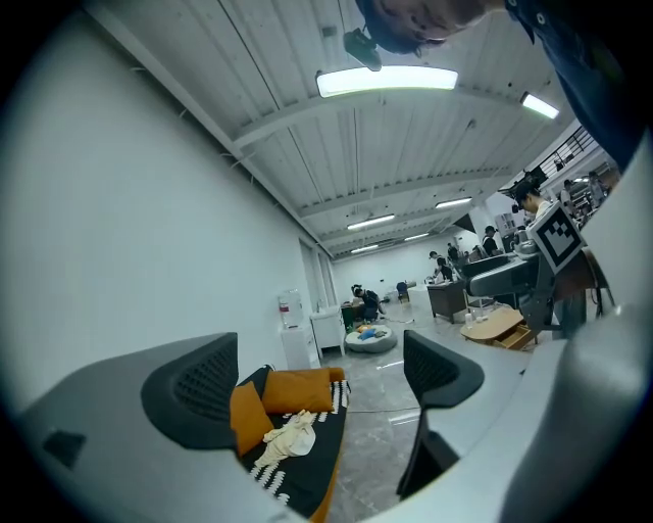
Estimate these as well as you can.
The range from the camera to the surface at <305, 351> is 5.3ft.
